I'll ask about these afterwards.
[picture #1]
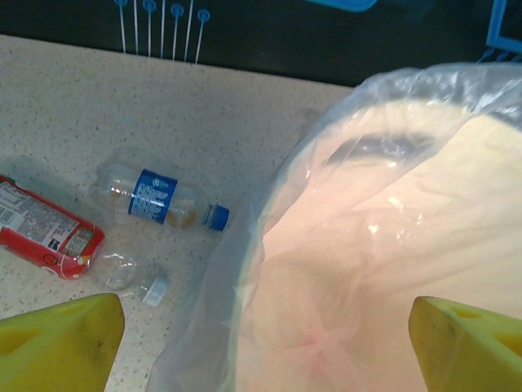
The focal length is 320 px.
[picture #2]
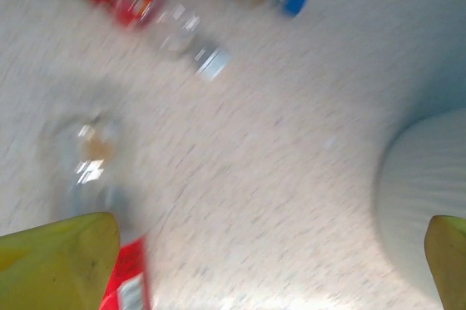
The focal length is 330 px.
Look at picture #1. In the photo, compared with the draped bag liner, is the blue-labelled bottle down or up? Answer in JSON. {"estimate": "up"}
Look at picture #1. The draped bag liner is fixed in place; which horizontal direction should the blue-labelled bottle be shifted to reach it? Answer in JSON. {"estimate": "right"}
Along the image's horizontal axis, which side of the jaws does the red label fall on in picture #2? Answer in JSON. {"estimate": "left"}
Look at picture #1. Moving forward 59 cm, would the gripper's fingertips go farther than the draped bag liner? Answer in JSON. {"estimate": true}
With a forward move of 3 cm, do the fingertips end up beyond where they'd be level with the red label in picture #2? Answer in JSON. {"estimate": false}
